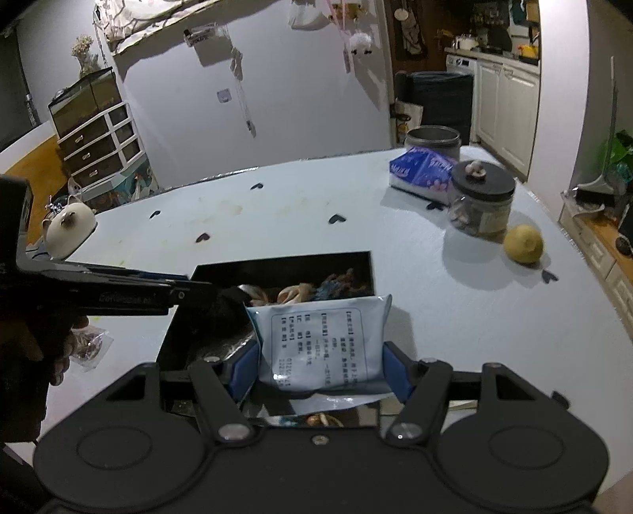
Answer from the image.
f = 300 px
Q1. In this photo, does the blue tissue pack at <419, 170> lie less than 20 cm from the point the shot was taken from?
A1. no

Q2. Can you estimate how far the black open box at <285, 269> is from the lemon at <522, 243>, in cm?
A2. approx. 30 cm

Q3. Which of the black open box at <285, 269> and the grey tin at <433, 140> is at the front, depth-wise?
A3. the black open box

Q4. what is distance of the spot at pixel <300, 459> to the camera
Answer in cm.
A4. approx. 5 cm

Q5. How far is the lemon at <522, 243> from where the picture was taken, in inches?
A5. approx. 12 in

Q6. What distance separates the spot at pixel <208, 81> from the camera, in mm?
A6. approx. 958 mm

